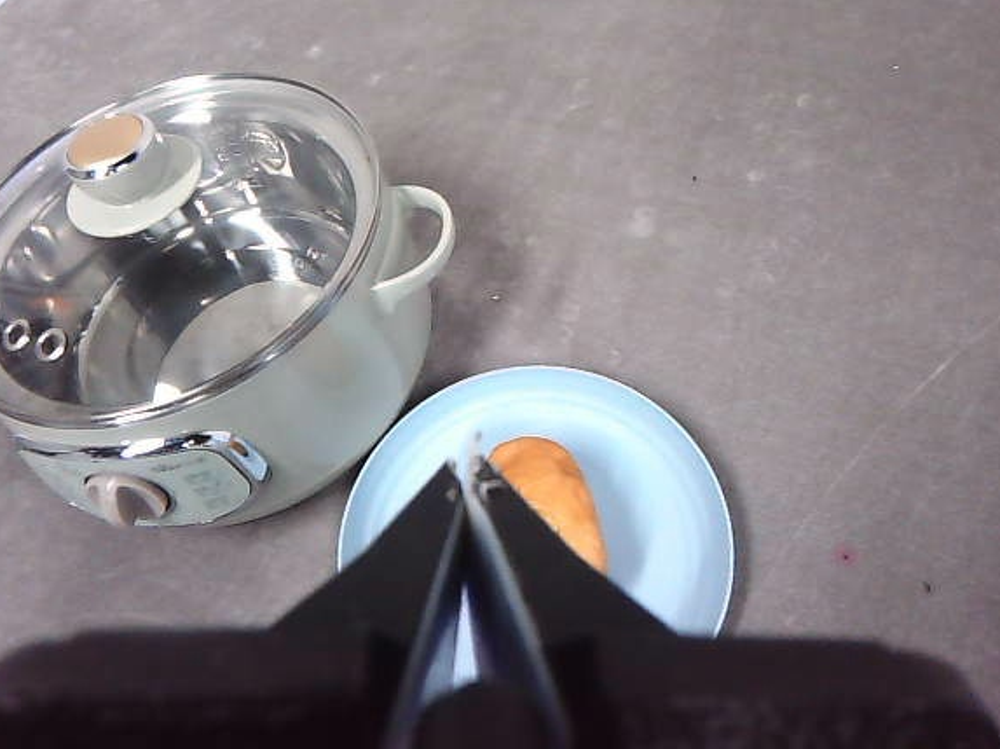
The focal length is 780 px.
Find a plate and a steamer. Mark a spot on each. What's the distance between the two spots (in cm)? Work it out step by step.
Plate: pixel (664, 503), depth ≈ 42.3 cm
Steamer: pixel (358, 376), depth ≈ 41.2 cm
Offset in the image plane ≈ 17.7 cm
Depth offset = 42.3 − 41.2 = 1.1 cm
Total distance = √(offset in the image plane² + depth offset²) = √(17.7² + 1.1²) = 17.7 cm
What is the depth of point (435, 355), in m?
0.513
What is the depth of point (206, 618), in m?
0.437
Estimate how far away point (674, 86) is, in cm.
61.9
